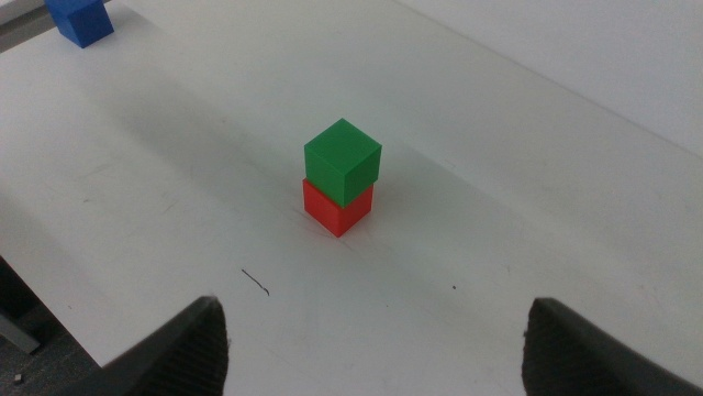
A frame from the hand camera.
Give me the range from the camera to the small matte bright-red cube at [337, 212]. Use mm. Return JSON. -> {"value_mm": 474}
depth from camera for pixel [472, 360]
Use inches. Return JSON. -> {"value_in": 17}
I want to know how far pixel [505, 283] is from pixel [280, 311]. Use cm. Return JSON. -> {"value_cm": 22}
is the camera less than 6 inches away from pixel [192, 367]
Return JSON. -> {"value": true}
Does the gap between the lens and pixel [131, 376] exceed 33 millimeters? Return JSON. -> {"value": true}
